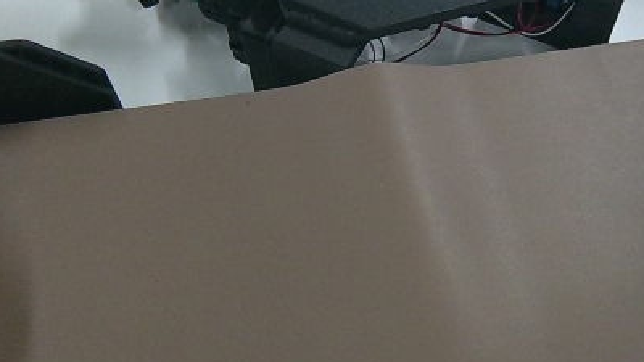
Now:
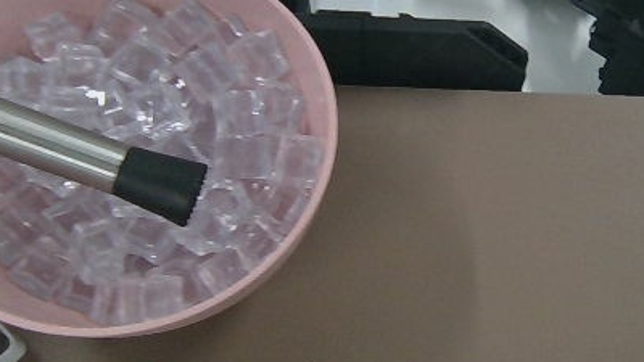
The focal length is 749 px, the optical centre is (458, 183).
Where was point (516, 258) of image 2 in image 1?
[84, 290]
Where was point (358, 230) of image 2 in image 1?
out of view
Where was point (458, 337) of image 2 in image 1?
out of view
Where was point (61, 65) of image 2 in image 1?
out of view
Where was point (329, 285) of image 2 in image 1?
out of view
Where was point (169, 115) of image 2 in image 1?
out of view
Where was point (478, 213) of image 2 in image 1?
[42, 249]
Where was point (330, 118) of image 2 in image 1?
out of view
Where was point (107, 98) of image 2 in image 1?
out of view
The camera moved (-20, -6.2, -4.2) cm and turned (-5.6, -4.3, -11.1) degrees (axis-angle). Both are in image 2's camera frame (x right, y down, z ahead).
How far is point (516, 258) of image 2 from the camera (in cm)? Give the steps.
In image 1: (84, 290)
Lens distortion: small
Without the rotation = (84, 290) rotated by (5.6, 4.3, 11.1) degrees = (147, 149)
Disparity in x = 147 - 516 = -369 px
Pixels from centre = 147 - 458 = -311 px
Depth = (focal length · move right - pixels from centre · move ahead) / disparity = (749 · (-20) - (-311) · (-4.2)) / (-369) = (-14980 - 1306.2) / (-369) = -16286.2 / (-369) = 44.1 cm
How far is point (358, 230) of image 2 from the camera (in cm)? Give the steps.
In image 1: out of view, so can't triangulate
Estimated depth ≈ 43.8 cm
